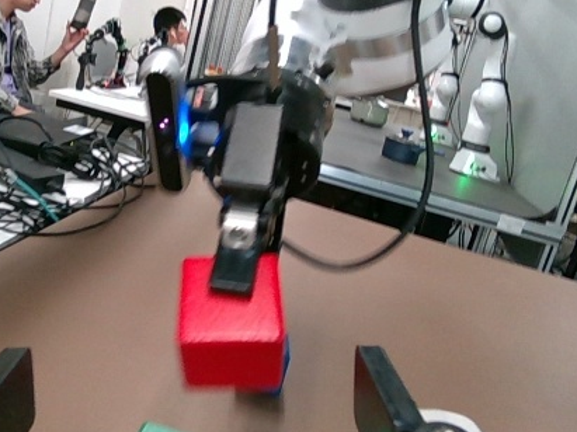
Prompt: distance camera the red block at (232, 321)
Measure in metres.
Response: Roughly 0.307 meters from the viewpoint.

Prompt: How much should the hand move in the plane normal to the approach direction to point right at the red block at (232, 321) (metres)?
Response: Move the gripper 0.012 meters right and 0.046 meters down.

